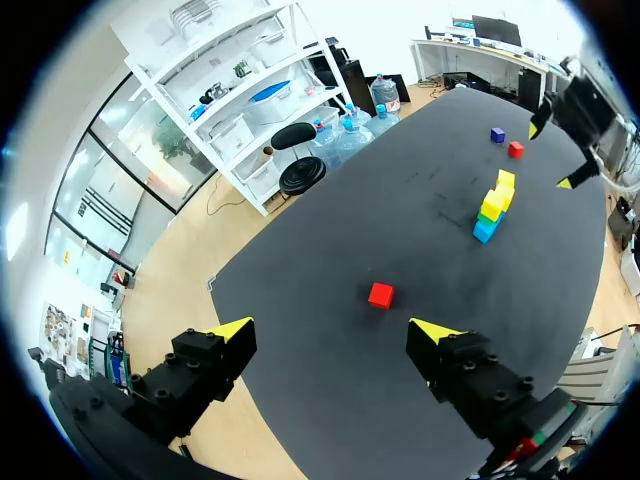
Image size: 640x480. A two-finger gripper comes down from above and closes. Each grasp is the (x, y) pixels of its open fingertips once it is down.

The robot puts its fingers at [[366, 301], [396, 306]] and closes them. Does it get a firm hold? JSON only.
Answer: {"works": true}

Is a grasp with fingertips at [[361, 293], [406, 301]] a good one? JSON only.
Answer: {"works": true}

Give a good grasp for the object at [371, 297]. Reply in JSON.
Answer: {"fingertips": [[367, 295], [398, 302]]}

